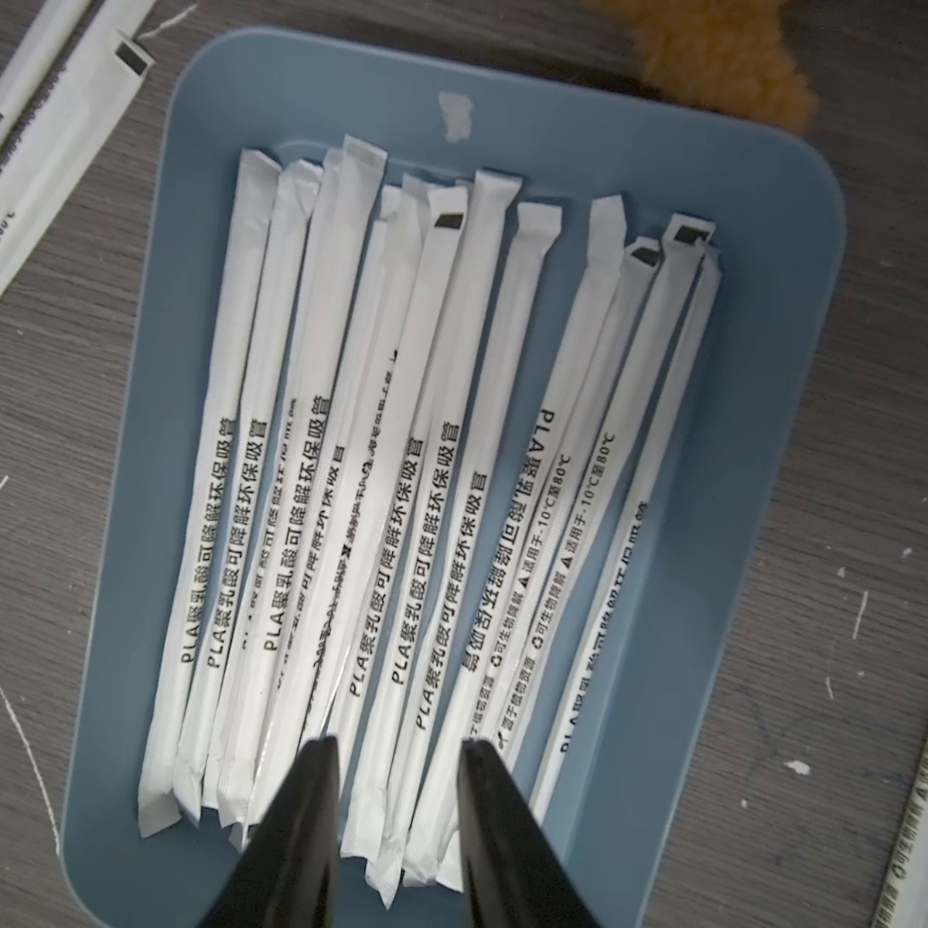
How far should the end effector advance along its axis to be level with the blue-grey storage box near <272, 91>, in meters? Around 0.120 m to go.
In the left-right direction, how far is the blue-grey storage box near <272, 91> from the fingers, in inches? 1.7 in to the left, roughly.
